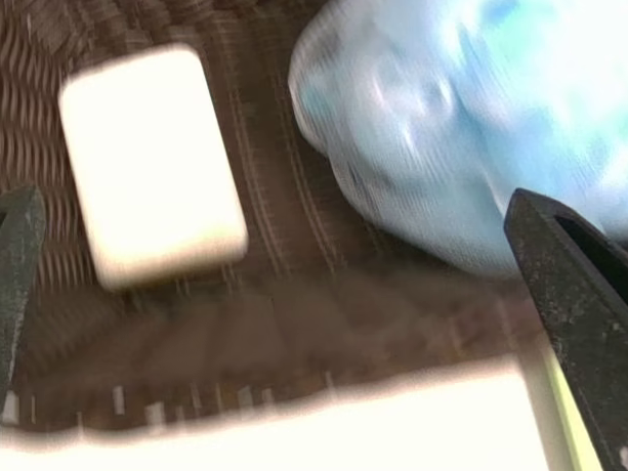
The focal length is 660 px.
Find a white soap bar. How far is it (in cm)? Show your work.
Position in the image: (150, 164)
Endpoints: (123, 58), (177, 274)
Size in the image = √((177 - 123)² + (274 - 58)²) = 223 px
Actual size ≈ 9.8 cm
Depth = focal length × actual size / size in the image = 660 × 9.8 / 223 = 29.0 cm
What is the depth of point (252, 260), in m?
0.281
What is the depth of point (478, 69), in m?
0.168
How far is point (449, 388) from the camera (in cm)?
26.9
